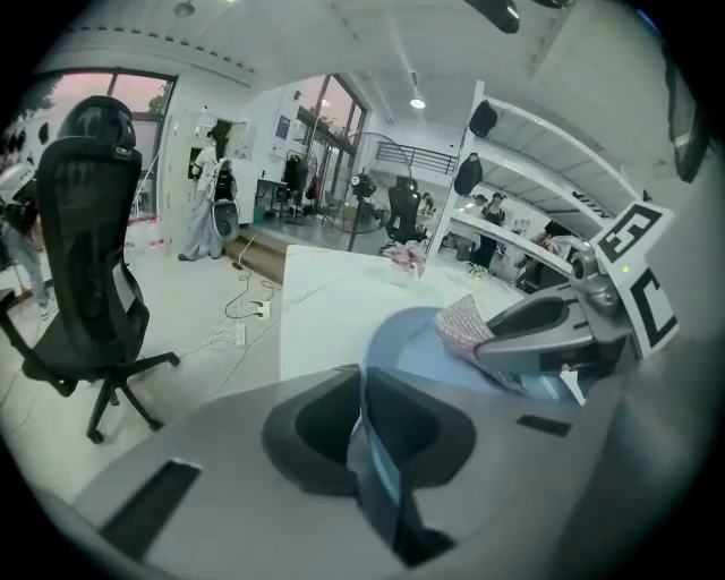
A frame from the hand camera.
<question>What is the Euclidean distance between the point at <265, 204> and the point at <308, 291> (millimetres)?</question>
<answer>Around 3498 millimetres, point to point.</answer>
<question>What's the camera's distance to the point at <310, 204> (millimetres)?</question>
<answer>It's 4033 millimetres away.</answer>
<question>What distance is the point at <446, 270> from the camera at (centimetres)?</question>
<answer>Estimated at 56.0 centimetres.</answer>
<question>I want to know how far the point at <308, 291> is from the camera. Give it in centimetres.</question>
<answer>Looks like 23.1 centimetres.</answer>
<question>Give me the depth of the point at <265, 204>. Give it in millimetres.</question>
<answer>About 2821 millimetres from the camera.</answer>
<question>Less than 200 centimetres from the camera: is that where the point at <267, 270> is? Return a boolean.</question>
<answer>true</answer>
